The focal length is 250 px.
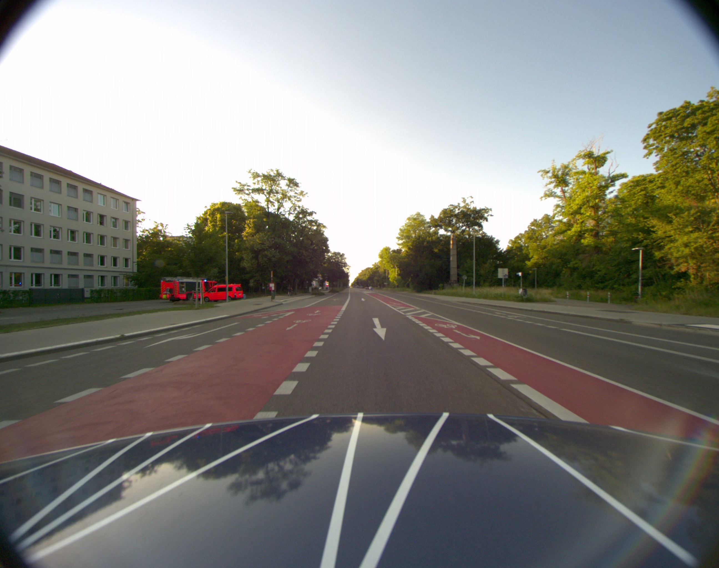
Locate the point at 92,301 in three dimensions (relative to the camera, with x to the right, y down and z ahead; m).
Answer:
(-34.38, 1.81, 32.36)

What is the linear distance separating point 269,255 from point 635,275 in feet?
137

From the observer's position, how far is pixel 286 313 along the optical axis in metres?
16.5

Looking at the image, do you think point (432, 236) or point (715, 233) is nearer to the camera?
point (715, 233)

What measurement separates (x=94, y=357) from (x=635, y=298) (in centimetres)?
3218

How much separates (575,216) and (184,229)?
163ft

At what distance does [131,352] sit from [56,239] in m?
44.9

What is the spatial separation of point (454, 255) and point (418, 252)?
774 centimetres

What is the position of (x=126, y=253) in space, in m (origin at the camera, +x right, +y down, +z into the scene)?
(-40.02, -5.75, 43.14)

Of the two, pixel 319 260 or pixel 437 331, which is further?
pixel 319 260

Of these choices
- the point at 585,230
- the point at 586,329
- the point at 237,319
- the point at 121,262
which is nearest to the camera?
the point at 586,329

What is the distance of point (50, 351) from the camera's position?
7.39 metres

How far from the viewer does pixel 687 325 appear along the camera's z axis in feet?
33.5

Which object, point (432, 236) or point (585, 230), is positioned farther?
point (432, 236)

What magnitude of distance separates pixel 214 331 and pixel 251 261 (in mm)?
29925

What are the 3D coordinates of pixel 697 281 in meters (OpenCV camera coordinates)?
(23.67, -0.35, 17.76)

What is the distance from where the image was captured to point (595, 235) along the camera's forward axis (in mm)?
33452

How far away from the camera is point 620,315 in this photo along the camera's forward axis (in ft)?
45.1

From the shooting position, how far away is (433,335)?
843 centimetres

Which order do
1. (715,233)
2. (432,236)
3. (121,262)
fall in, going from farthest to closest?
(432,236), (121,262), (715,233)

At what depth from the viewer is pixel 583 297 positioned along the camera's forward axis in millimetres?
27208

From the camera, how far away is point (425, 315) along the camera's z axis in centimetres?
1436

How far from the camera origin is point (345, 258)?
68.1 metres
